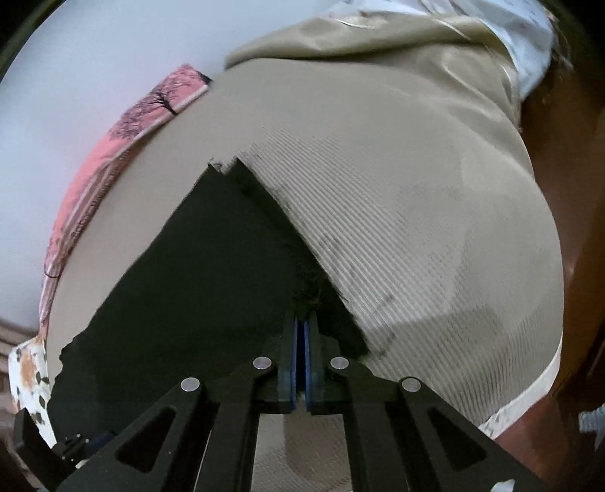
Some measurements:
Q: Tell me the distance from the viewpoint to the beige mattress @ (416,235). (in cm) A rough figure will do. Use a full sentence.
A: The beige mattress @ (416,235) lies at roughly 13 cm from the camera.
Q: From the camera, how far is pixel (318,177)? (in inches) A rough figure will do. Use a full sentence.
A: Seen from the camera, pixel (318,177) lies at a depth of 7 in.
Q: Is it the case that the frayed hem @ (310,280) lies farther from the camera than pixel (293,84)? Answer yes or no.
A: no
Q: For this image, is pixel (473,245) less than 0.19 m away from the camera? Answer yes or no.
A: yes
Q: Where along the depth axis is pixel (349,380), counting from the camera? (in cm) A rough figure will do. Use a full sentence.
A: Along the camera's viewing axis, pixel (349,380) is 7 cm out.
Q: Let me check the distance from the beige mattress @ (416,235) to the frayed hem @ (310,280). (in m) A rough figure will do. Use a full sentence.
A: The straight-line distance between the beige mattress @ (416,235) and the frayed hem @ (310,280) is 0.07 m.
